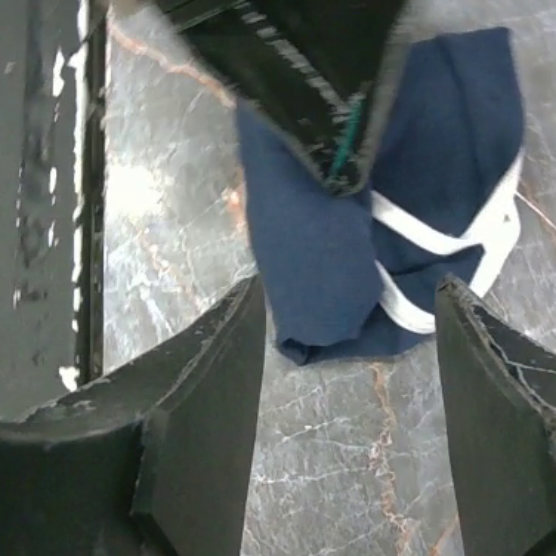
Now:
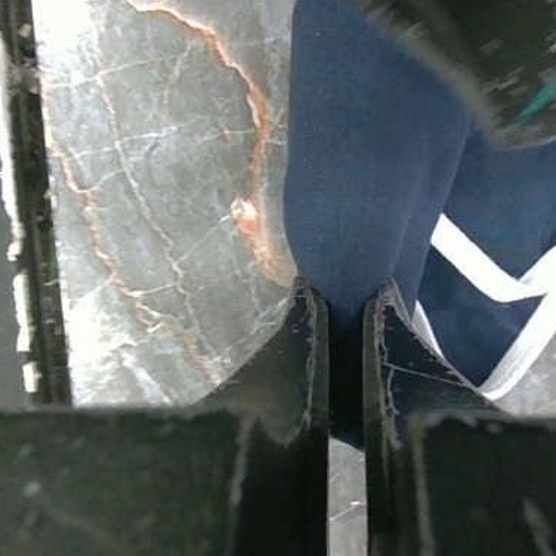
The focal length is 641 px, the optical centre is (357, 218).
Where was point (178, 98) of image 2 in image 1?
[191, 123]
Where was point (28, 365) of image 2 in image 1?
[76, 291]
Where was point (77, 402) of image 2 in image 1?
[106, 320]
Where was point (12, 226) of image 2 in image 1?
[77, 199]
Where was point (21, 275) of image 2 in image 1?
[79, 229]
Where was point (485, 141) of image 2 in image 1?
[404, 154]
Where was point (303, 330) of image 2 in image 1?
on the gripper
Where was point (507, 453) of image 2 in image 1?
on the gripper
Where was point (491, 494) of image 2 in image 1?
on the gripper
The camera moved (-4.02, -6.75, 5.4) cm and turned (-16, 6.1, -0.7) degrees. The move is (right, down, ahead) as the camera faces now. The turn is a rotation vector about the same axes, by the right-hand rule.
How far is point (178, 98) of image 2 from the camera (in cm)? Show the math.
In image 1: (191, 123)
Lens distortion: small
Corrected for the turn = (191, 123) rotated by (16, -6.1, 0.7) degrees = (99, -84)
Parallax in y = -84 - 98 = -182 px
Pixels from centre = -84 - 218 = -302 px
Depth = (focal length * move down - pixels from centre * move ahead) / parallax = (641 * (-6.75) - (-302) * 5.4) / (-182) = (-4326.75 - (-1630.8)) / (-182) = -2695.95 / (-182) = 14.8 cm
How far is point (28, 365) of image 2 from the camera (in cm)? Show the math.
In image 1: (76, 291)
Lens distortion: small
Corrected for the turn = (76, 291) rotated by (16, -6.1, 0.7) degrees = (-13, 105)
Parallax in y = 105 - 365 = -260 px
Pixels from centre = 105 - 218 = -113 px
Depth = (focal length * move down - pixels from centre * move ahead) / parallax = (641 * (-6.75) - (-113) * 5.4) / (-260) = (-4326.75 - (-610.2)) / (-260) = -3716.55 / (-260) = 14.3 cm
